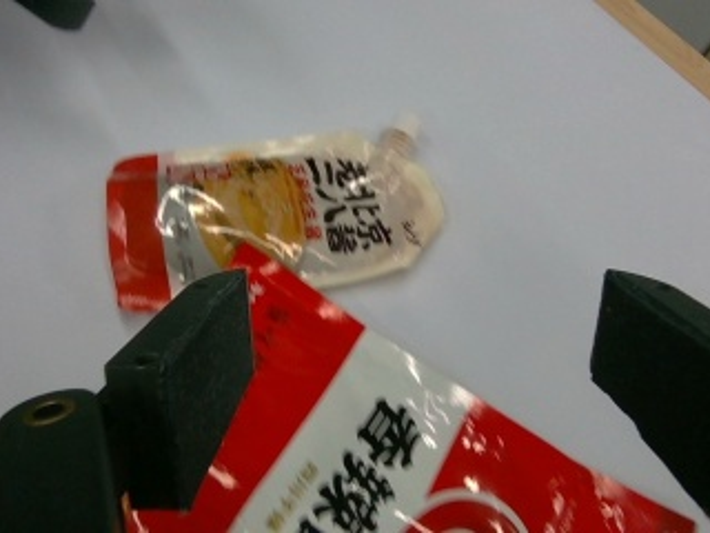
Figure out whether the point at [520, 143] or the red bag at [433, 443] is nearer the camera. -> red bag at [433, 443]
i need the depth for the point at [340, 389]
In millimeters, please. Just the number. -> 198
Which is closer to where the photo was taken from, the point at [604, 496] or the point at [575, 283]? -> point at [604, 496]
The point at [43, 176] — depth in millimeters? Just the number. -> 246
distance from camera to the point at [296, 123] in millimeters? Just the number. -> 287
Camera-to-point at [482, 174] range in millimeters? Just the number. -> 285
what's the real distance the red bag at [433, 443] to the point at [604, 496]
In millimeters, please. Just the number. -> 75
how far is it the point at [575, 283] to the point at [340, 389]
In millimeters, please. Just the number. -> 143
